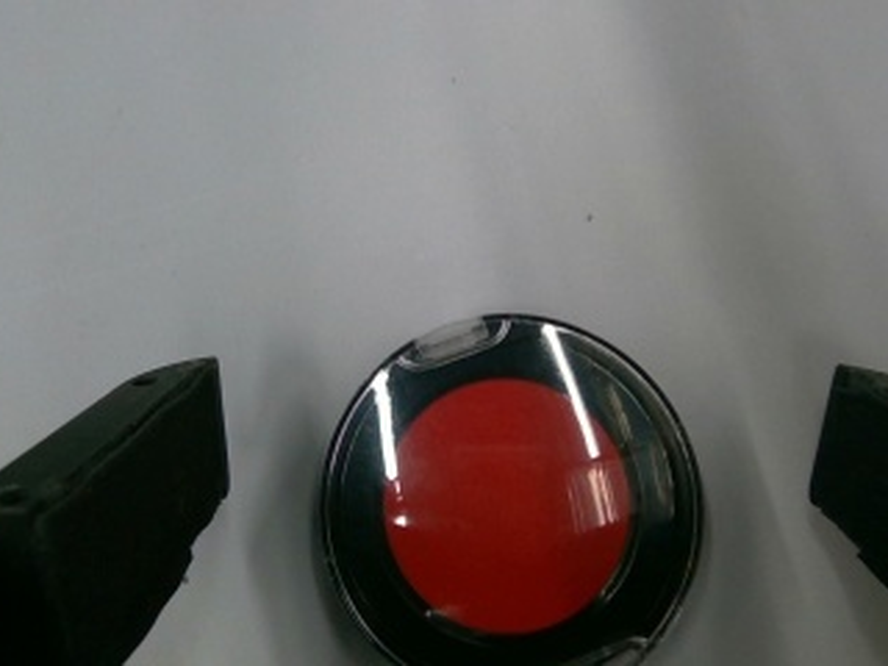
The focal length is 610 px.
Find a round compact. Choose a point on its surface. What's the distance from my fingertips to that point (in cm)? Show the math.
Where the fingertips would meet: at (504, 367), depth ≈ 11.2 cm
Round compact: at (511, 492), depth ≈ 9.9 cm
Ahead = object depth - fingertip depth = 9.9 - 11.2 = -1.3 cm
Right of the fingertips ≈ 0.0 cm
Down from the fingertips ≈ 2.0 cm
Straight-line distance = √(ahead² + right² + down²) = √((-1.3)² + 0.0² + 2.0²) = 2.4 cm
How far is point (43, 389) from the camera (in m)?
0.11
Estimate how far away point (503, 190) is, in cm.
12.1
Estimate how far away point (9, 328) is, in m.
0.11
